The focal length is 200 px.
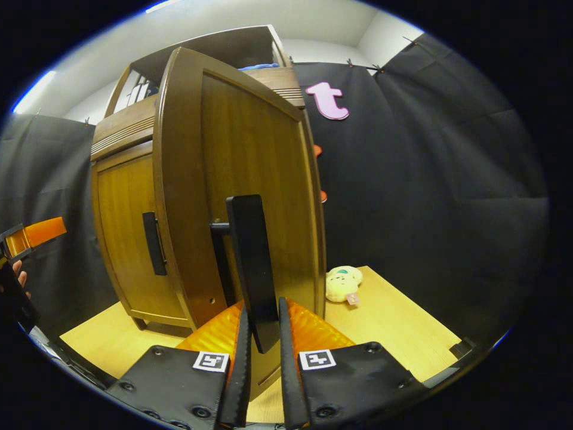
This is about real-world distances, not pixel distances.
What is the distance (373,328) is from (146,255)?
649mm

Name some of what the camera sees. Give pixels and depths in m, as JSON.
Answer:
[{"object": "handle", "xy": [251, 269], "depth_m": 0.111}, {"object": "plush toy", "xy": [344, 282], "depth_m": 0.636}, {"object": "tabletop", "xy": [398, 322], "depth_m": 0.408}]

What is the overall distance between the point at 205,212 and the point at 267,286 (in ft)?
0.26

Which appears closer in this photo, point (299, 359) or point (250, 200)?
point (299, 359)

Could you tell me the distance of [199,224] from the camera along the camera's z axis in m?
0.13

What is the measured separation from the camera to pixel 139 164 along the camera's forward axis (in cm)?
31.0

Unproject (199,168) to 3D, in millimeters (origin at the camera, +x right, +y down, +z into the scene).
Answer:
(-66, -42, 132)

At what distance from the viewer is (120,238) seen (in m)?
0.32

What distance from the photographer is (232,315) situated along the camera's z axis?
4.26 inches

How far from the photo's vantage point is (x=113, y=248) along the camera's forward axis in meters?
0.32

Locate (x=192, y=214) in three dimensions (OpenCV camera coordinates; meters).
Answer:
(-0.068, -0.001, 0.126)

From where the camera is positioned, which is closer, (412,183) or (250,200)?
(250,200)

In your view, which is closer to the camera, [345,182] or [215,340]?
[215,340]

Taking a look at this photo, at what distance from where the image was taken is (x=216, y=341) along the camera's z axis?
0.246 ft

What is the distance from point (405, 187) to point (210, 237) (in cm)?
108.7

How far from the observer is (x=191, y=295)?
0.384 feet

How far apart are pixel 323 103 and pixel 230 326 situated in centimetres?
113.6

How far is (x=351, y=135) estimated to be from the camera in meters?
0.90
